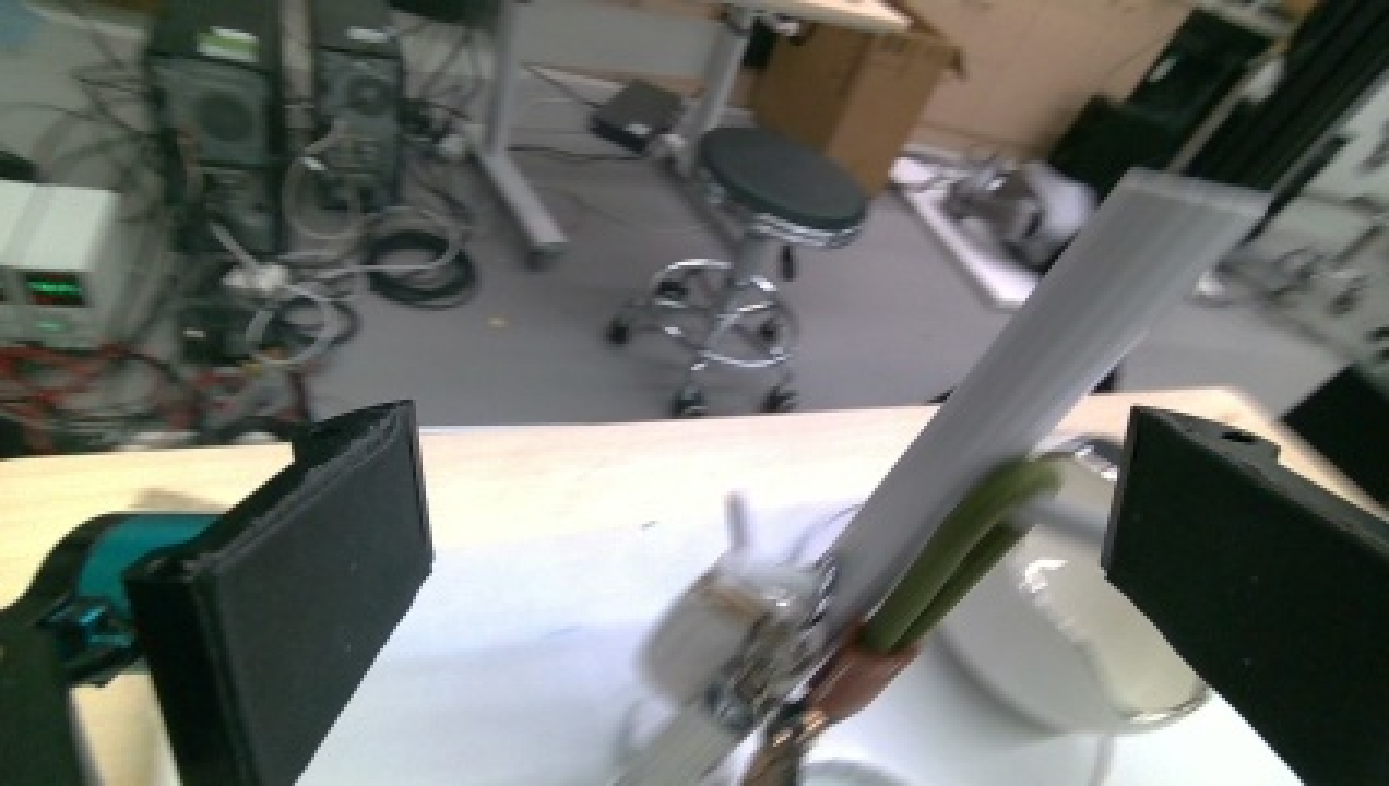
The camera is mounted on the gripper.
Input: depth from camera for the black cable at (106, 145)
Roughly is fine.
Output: 141 centimeters
